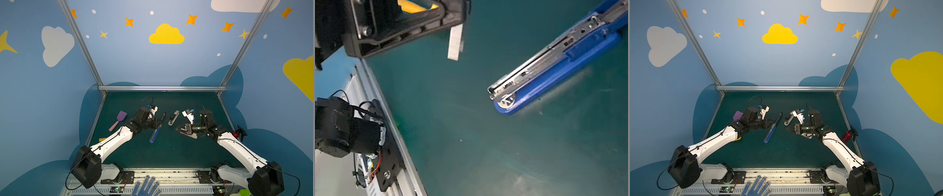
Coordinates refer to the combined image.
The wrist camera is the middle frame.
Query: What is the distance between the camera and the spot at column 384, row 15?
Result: 6.5 inches
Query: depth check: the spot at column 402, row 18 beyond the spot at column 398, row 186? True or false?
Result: false
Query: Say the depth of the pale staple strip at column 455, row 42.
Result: 6.8 inches
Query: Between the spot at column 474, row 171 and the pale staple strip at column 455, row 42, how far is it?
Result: 8.8 inches
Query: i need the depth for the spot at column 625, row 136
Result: 10.2 inches
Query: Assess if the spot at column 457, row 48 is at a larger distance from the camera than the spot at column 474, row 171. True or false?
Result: false
